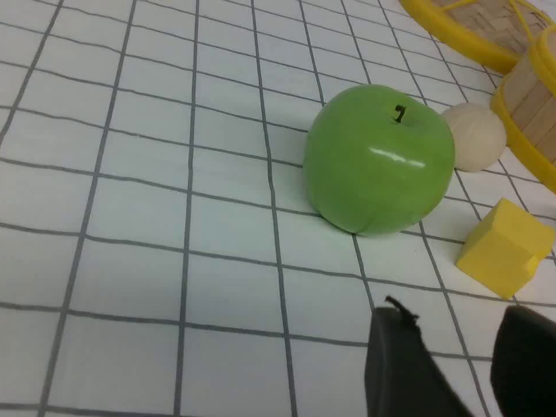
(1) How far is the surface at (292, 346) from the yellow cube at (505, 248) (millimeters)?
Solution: 132 mm
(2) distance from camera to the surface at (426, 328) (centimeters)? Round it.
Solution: 27 cm
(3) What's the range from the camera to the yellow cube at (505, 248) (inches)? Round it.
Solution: 11 in
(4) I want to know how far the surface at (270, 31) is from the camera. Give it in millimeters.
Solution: 430 mm
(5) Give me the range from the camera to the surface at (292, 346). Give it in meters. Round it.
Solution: 0.23 m
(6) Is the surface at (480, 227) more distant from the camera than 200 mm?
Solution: Yes
